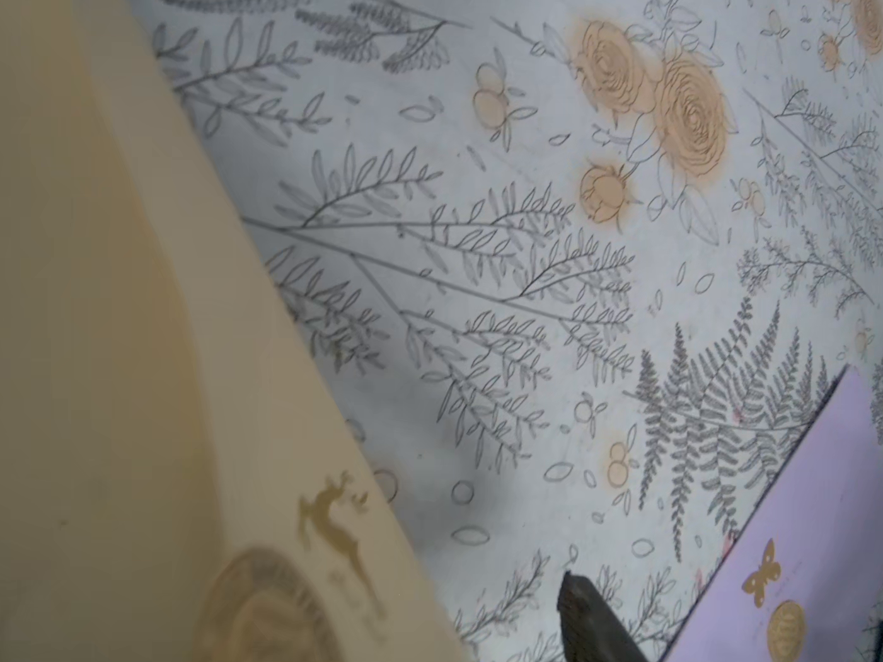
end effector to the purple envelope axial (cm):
4.0
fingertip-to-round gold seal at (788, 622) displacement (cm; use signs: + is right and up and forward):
[+14.0, -9.0, +5.2]
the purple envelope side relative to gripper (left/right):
right
